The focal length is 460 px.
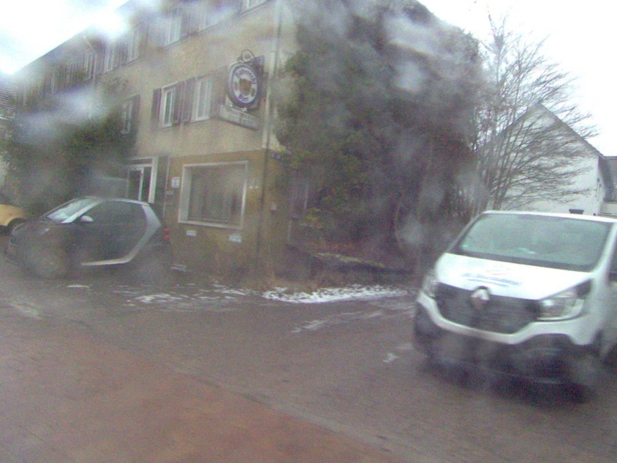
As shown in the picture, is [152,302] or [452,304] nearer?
[452,304]

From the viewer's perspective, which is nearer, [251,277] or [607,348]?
[607,348]

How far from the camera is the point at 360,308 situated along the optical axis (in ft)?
28.7

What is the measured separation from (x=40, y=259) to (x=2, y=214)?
951 cm

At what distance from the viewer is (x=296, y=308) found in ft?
26.6

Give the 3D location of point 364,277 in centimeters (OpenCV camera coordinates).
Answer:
(132, 103, 1064)

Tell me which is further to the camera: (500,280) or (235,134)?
(235,134)

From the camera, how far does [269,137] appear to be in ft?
35.2

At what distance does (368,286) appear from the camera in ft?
34.1

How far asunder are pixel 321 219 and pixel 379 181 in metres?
2.30

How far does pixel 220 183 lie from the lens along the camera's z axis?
513 inches

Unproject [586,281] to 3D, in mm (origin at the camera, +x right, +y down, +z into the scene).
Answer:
(2704, 464, 4189)

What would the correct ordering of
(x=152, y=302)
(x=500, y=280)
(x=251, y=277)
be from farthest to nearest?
(x=251, y=277) → (x=152, y=302) → (x=500, y=280)

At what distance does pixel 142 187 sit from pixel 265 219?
5.62 meters

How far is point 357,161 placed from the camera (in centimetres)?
1176

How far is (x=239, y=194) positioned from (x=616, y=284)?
9201mm

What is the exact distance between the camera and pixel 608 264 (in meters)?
4.39

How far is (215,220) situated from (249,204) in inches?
68.7

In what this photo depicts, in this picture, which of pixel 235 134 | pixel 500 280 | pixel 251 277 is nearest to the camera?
pixel 500 280

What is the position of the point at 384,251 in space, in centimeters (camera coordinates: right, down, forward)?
(217, 54, 1289)

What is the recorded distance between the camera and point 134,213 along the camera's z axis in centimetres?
978

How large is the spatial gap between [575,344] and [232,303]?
18.2 feet

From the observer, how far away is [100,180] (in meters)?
15.8
